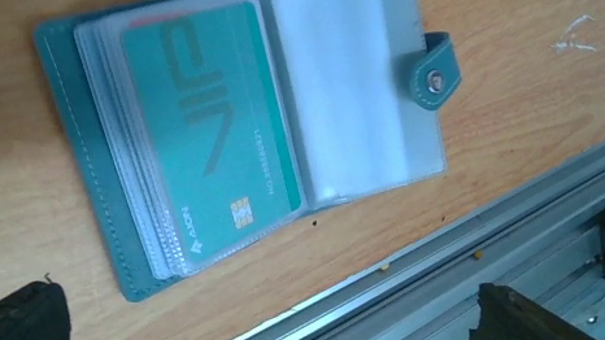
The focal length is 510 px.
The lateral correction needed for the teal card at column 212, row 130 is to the left.
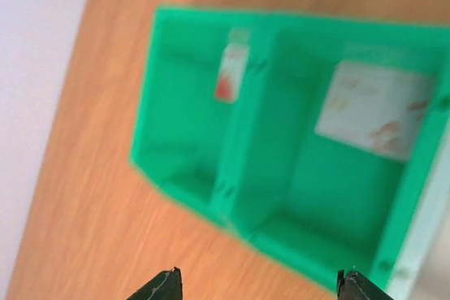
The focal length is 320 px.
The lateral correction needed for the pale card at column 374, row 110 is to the right.
